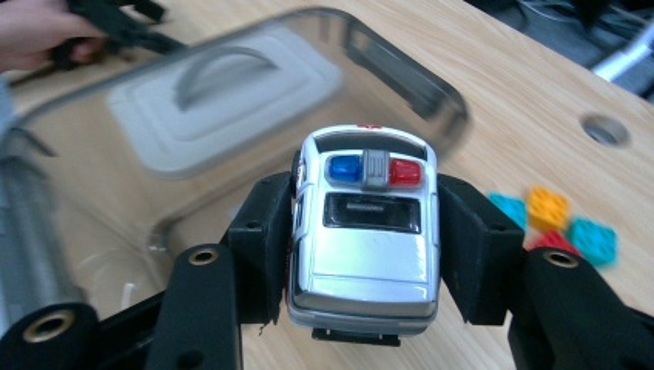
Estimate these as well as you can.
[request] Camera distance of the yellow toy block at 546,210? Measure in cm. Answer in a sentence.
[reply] The distance from the camera to the yellow toy block at 546,210 comes out to 28.8 cm.
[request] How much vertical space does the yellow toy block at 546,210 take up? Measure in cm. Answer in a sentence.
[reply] The yellow toy block at 546,210 stands 2.0 cm high.
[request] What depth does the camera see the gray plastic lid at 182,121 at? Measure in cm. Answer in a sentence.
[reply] From where the picture was taken, the gray plastic lid at 182,121 is about 35.4 cm away.
